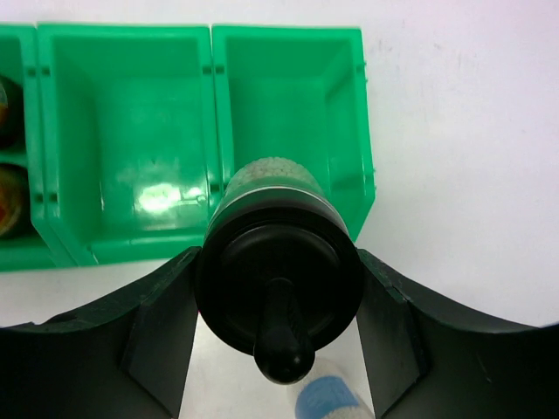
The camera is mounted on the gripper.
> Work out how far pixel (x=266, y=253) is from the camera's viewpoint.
114 mm.
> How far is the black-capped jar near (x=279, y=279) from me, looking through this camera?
Around 114 mm.
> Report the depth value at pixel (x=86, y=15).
Estimated at 317 mm.
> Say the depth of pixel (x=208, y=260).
Approximately 116 mm.
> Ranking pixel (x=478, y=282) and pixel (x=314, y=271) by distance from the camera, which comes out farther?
Pixel (x=478, y=282) lies farther out.
